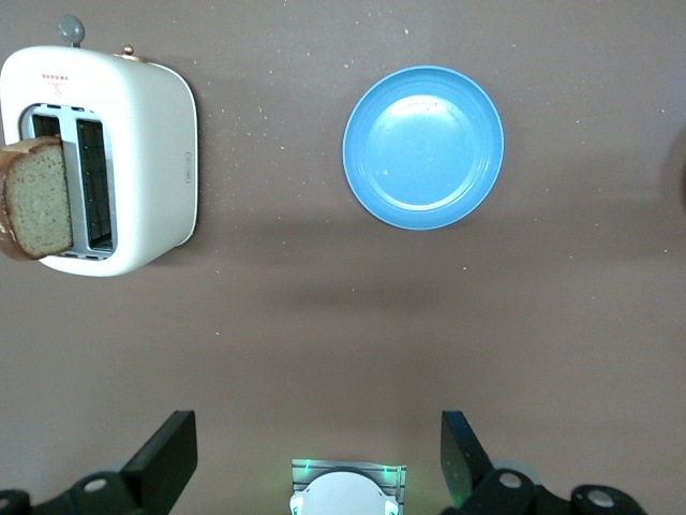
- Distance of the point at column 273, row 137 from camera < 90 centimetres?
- yep
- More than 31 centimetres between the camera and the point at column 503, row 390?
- yep
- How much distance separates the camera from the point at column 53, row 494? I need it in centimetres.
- 75.3 centimetres
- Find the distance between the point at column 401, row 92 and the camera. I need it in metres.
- 0.506 metres
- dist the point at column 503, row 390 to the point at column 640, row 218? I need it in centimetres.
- 31.4 centimetres
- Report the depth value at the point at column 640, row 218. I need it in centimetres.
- 55.5 centimetres
